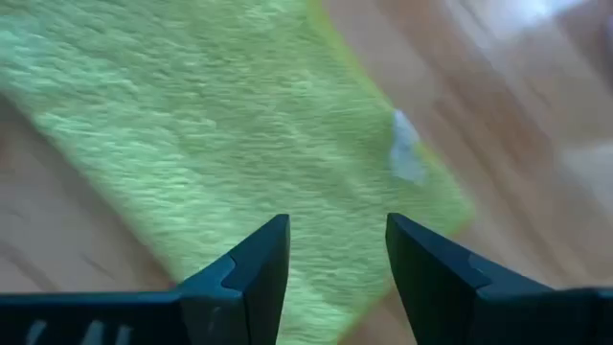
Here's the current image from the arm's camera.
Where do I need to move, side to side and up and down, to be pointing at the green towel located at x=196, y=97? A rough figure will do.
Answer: Left: 0.07 m; up: 0.04 m.
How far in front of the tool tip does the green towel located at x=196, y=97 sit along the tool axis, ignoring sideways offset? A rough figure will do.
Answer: 0.07 m.
